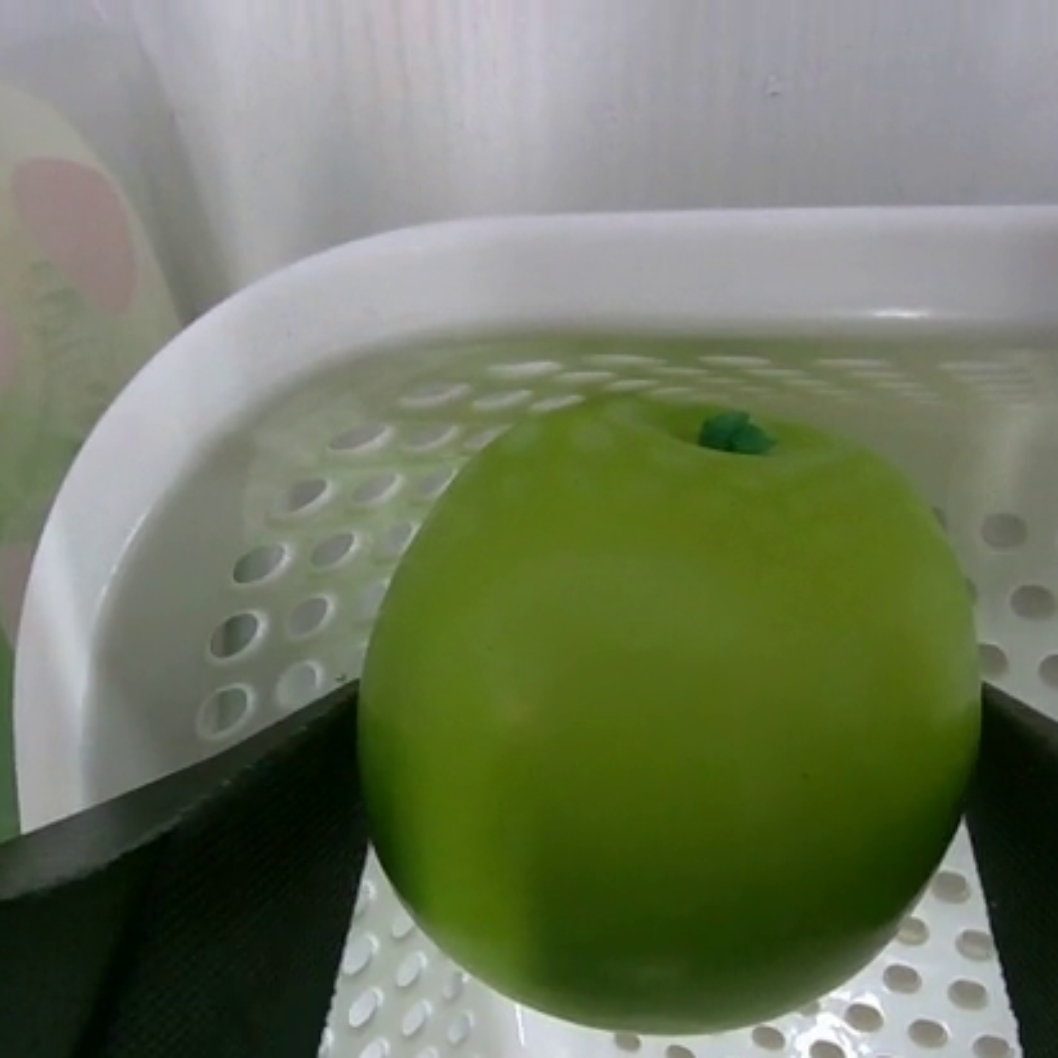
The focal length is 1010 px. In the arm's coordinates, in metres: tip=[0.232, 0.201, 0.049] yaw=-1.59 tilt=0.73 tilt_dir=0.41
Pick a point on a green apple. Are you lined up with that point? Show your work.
Green apple: pixel (671, 720)
Going straight down, the gripper lands at: (660, 737)
Gap right in the picture: about 0.019 m
Gap up in the picture: about 0.018 m
Picture right, in the arm's axes = (cos(yaw), sin(yaw)) = (cos(-1.59), sin(-1.59)) = (-0.019, -1.000)
Picture up, in the arm's axes = (-sin(yaw), cos(yaw)) = (1.000, -0.019)
Move = gap right * picture right + gap up * picture up = 0.019 * (-0.019, -1.000) + 0.018 * (1.000, -0.019) = (0.018, -0.019) m
Target = tip + move = (0.232, 0.201) + (0.018, -0.019) = (0.250, 0.182) m
Distance to move = sqrt(0.018^2 + (-0.019)^2) = 0.026 m
Lined up (within 0.02 m)? 0.026 >= 0.02, so no
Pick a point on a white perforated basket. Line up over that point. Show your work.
White perforated basket: pixel (607, 258)
Going straight down, the gripper lands at: (660, 737)
Gap right in the picture: about 0.017 m (measured parallel to the ground, though from here the point appears left of the landing spot)
Gap up in the picture: about 0.061 m
Picture right, in the arm's axes = (cos(yaw), sin(yaw)) = (cos(-1.59), sin(-1.59)) = (-0.019, -1.000)
Picture up, in the arm's axes = (-sin(yaw), cos(yaw)) = (1.000, -0.019)
Move = gap right * picture right + gap up * picture up = 0.017 * (-0.019, -1.000) + 0.061 * (1.000, -0.019) = (0.061, -0.018) m
Target = tip + move = (0.232, 0.201) + (0.061, -0.018) = (0.293, 0.183) m
Distance to move = sqrt(0.061^2 + (-0.018)^2) = 0.064 m
Lined up already (within 0.02 m)? 0.064 >= 0.02, so no
